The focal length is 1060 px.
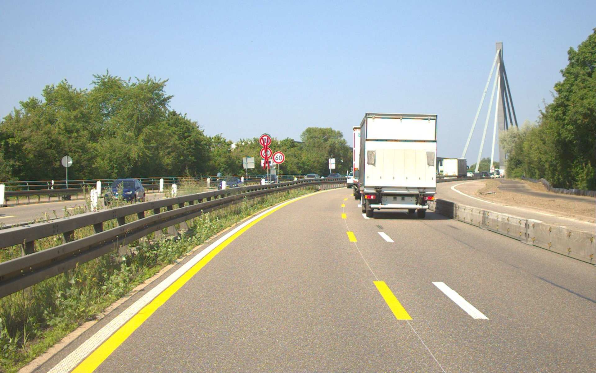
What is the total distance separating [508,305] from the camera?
12261 mm

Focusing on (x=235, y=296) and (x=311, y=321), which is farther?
(x=235, y=296)

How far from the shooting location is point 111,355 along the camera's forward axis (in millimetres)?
9028

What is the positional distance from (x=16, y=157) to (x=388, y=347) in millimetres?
70634

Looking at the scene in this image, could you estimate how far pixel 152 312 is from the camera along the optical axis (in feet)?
37.0

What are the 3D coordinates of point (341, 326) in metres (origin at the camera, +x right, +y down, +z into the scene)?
(0.45, 1.40, 10.42)

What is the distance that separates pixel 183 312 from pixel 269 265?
5.60 meters

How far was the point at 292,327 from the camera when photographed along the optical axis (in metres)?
10.3

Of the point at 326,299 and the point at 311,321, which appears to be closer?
the point at 311,321

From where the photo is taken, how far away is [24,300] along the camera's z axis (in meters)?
11.2

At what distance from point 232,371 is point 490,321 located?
3819mm

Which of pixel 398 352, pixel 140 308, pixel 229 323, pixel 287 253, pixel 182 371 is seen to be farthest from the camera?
pixel 287 253

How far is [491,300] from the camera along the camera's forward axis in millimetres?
12656

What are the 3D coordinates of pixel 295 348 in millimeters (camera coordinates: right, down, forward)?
(-9, 1400, 9066)

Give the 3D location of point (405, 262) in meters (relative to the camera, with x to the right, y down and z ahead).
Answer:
(1.84, 1.33, 17.83)

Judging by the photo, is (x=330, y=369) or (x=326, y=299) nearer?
(x=330, y=369)

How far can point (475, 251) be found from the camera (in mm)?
20143

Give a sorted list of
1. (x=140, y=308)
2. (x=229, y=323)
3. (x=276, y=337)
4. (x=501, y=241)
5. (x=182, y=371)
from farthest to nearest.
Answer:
(x=501, y=241) → (x=140, y=308) → (x=229, y=323) → (x=276, y=337) → (x=182, y=371)

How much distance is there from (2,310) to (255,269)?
768 cm

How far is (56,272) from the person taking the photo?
1093cm

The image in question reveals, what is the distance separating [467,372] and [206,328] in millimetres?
3052

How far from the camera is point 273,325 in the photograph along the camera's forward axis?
1050cm

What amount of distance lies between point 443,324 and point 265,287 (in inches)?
142
